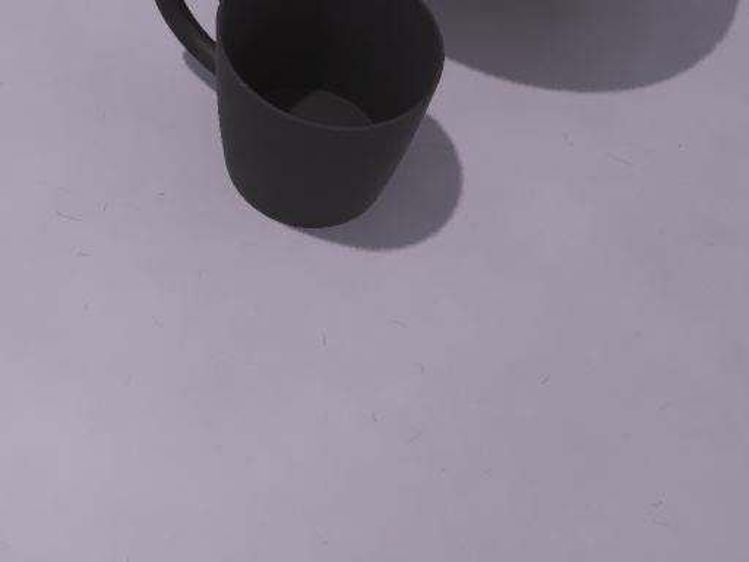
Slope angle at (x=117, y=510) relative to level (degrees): 0
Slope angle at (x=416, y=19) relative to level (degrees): 90
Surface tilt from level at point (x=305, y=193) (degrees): 87
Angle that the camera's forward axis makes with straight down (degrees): 27
